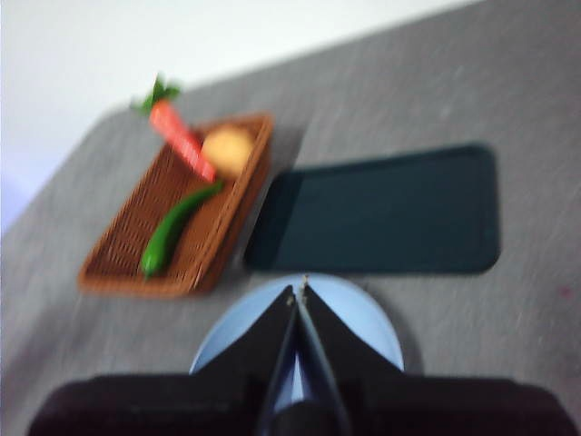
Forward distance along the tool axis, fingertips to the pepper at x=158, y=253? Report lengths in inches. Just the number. 12.9
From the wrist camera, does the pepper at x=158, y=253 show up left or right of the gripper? left
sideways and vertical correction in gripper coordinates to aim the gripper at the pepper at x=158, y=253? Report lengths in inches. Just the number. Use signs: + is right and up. (-6.5, -5.8)
